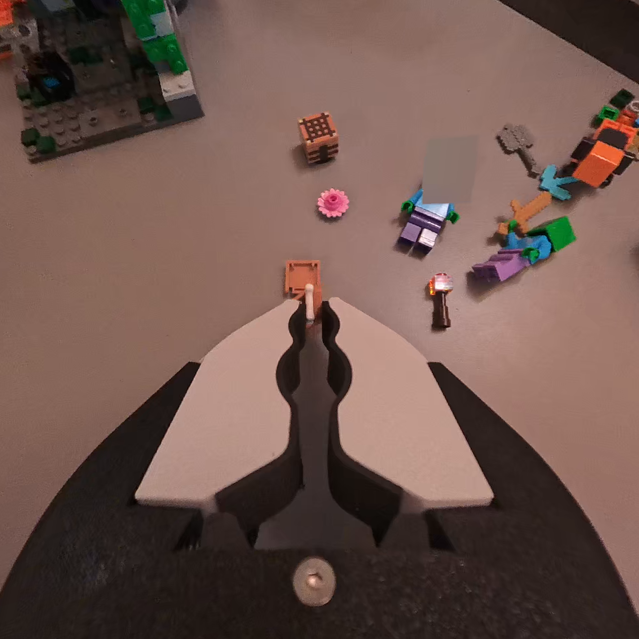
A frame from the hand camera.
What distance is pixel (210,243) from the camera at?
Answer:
Around 17.9 cm.
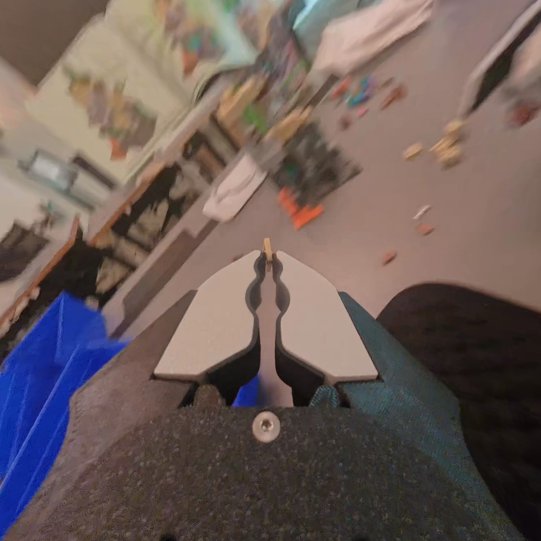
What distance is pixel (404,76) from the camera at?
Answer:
Around 40.8 cm.
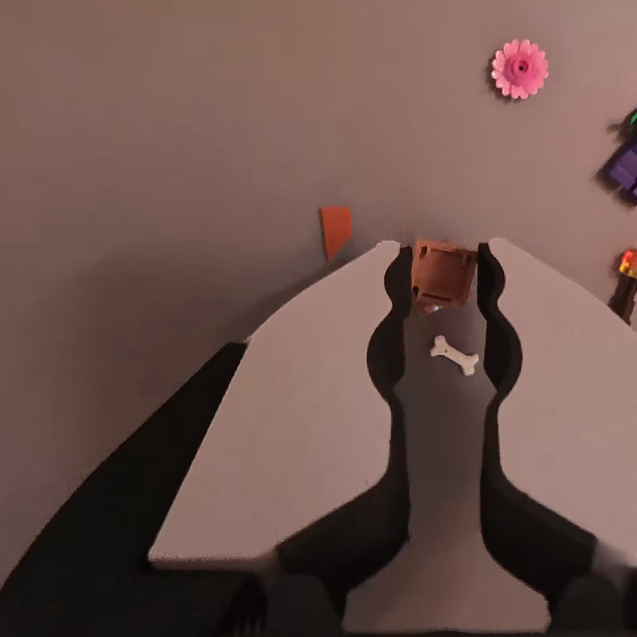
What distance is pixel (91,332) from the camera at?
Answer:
Around 19.0 cm.
